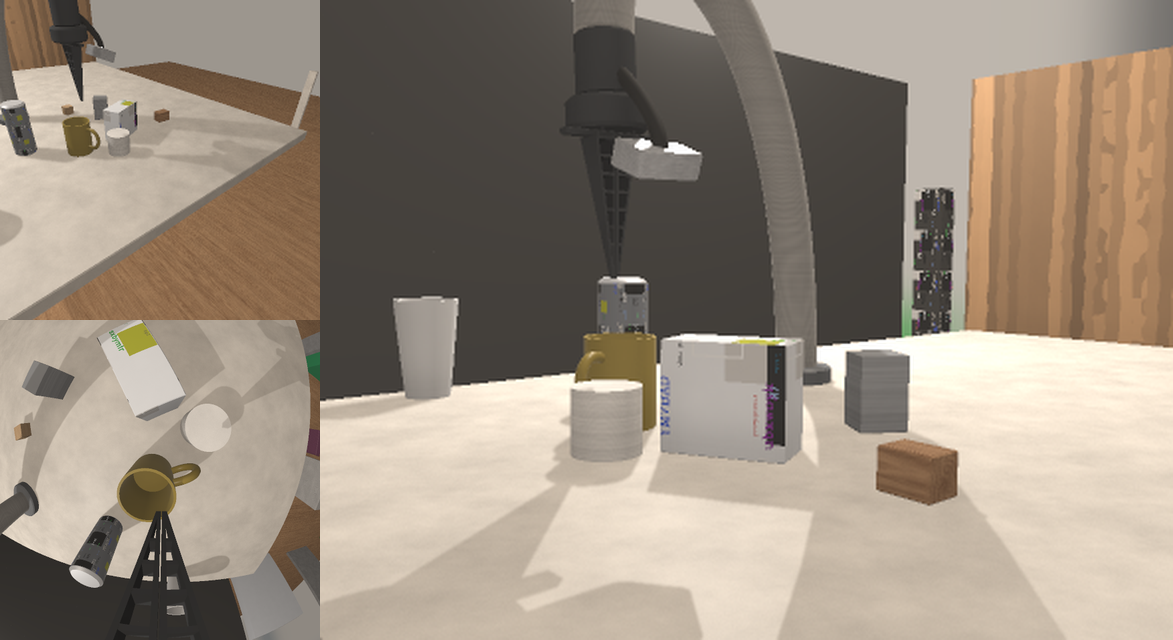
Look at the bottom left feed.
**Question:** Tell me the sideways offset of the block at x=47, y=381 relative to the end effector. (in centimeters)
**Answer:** 16.4 cm to the left.

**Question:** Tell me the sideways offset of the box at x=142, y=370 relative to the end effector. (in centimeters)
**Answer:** 1.8 cm to the left.

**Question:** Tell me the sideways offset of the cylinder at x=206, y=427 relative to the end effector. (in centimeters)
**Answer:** 5.1 cm to the right.

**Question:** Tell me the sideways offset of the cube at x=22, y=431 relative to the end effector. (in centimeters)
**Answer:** 27.5 cm to the left.

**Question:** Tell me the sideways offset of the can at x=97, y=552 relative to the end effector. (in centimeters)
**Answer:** 9.1 cm to the left.

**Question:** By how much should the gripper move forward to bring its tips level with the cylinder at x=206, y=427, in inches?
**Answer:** Approximately 3.4 in.

